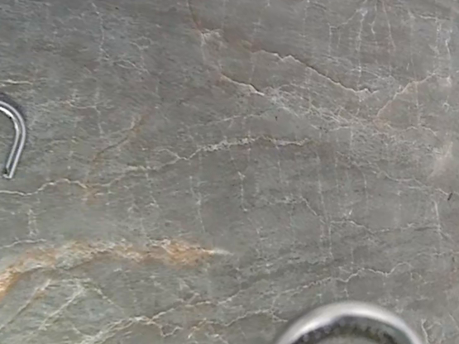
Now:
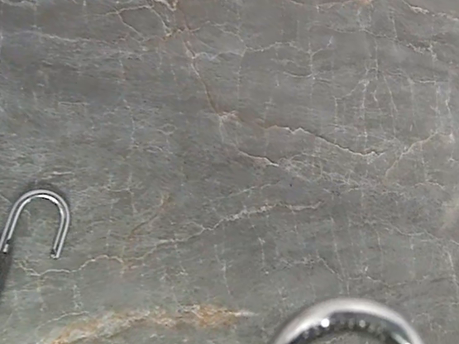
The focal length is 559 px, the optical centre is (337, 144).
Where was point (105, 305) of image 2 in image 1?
[64, 234]
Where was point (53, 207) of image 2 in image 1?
[6, 121]
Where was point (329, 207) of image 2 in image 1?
[316, 144]
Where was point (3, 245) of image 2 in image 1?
out of view
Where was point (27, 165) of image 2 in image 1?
out of view
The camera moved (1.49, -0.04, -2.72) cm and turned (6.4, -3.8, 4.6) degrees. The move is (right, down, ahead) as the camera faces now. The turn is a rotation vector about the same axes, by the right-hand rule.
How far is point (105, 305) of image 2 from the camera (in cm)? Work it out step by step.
Match in image 1: (64, 234)
Lens distortion: small, but non-square pixels can throw off triangulation
Depth ≈ 27.7 cm
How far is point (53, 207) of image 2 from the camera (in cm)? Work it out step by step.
Match in image 1: (6, 121)
Lens distortion: small
With the camera's turn undone = (6, 121) rotated by (-6.4, 3.8, -4.6) degrees = (55, 208)
Shift in x = 55 - 53 = 2 px, too small to triangulate
Depth ≈ 27.6 cm
